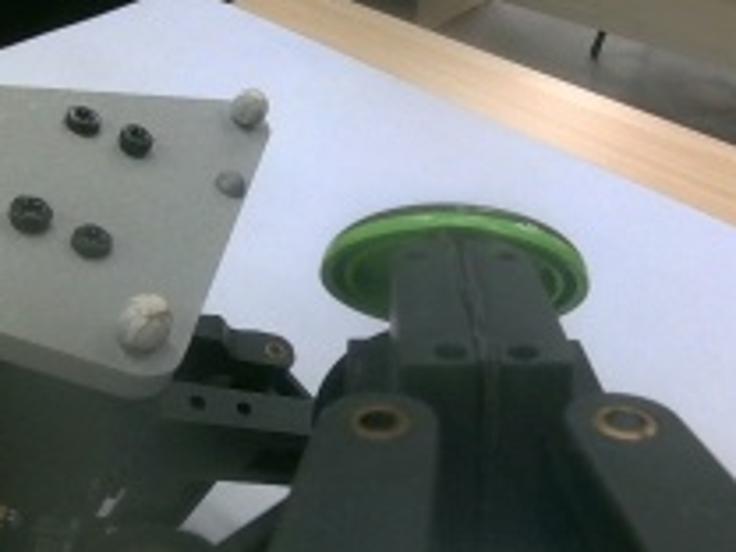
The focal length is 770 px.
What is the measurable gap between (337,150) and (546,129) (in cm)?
12.9

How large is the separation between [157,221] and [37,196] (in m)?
0.01

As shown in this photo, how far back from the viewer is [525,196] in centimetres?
34.3

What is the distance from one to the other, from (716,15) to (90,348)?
1.49m

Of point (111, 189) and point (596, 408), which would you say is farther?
point (111, 189)

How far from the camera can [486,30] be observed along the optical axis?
5.608ft

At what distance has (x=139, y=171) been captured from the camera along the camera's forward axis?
98 millimetres

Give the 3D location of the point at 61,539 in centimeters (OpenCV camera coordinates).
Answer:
(-4.4, 3.8, 11.3)

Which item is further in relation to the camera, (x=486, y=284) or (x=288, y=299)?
(x=288, y=299)

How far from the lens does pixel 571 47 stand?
168.2cm

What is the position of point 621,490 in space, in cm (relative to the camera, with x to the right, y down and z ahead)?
(2.0, 1.7, 6.1)

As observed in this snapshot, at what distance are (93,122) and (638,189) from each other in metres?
0.30

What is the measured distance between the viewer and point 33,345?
74mm

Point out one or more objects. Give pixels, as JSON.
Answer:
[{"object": "green lid", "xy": [369, 260]}]

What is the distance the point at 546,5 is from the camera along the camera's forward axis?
149.2 cm

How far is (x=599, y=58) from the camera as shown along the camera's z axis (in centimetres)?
165.7

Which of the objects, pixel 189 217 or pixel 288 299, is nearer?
pixel 189 217

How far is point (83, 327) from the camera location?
3.08 inches
